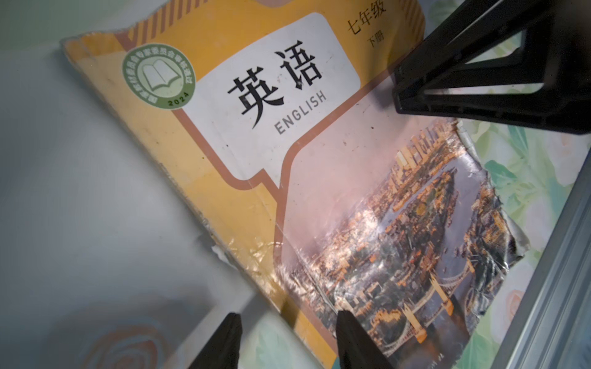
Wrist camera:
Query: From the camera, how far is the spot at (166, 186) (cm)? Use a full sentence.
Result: Measured from the camera, the spot at (166, 186) is 10.2 cm away.
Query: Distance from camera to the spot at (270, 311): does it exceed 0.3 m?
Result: No.
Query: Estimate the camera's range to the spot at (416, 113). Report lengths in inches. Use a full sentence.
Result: In this image, the depth of the spot at (416, 113) is roughly 5.3 in.
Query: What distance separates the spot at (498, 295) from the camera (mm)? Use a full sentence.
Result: Along the camera's viewing axis, the spot at (498, 295) is 186 mm out.
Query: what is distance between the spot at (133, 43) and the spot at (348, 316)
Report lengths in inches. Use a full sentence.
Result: The vector from the spot at (133, 43) to the spot at (348, 316) has a length of 5.7 in.
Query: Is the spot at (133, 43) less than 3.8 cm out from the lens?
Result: No.
